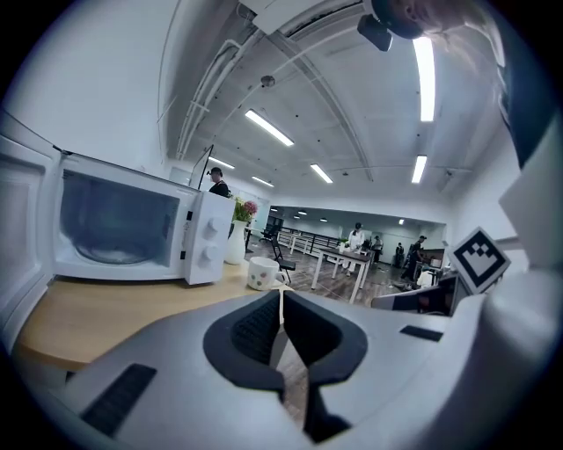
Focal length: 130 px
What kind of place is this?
A large indoor workspace or lab
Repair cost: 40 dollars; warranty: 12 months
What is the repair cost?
40 dollars
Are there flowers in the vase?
Yes, there are flowers in the vase.
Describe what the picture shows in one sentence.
A gripper reaches toward a patterned white cup on a wooden surface, beside a white microwave and a vase of flowers, with people and tables in a large room behind.
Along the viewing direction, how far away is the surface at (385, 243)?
About 4.72 m.
